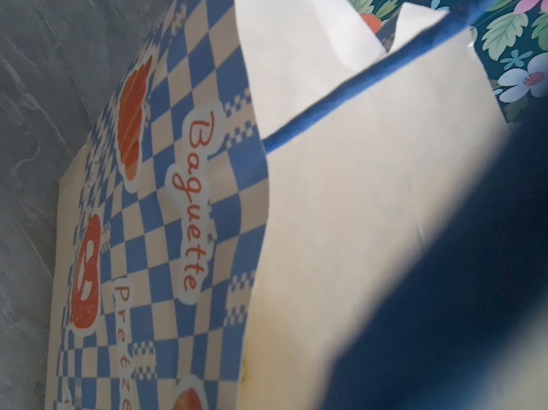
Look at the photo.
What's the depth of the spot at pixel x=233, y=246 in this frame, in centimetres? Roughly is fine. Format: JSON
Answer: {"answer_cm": 10}
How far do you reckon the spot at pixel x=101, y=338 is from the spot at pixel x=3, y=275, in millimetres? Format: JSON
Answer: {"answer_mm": 184}
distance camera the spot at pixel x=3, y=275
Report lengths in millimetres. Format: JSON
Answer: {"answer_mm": 276}
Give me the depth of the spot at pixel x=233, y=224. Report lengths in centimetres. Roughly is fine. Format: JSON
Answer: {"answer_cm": 10}
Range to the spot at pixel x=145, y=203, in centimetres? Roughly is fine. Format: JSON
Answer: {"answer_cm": 13}
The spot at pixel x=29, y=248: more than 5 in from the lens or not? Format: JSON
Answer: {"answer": true}
